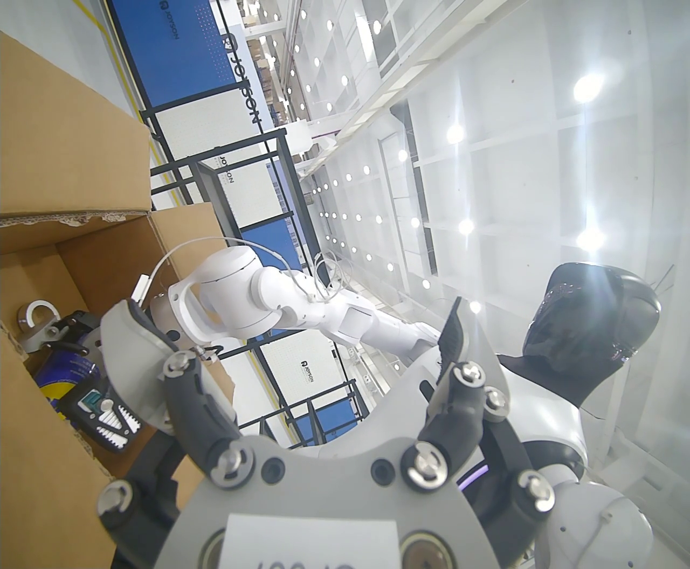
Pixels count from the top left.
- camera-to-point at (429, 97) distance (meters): 4.73
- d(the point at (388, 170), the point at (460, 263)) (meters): 2.63
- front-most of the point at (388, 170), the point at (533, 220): point at (533, 220)
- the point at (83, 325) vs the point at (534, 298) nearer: point at (83, 325)
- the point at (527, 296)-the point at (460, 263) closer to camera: point at (527, 296)
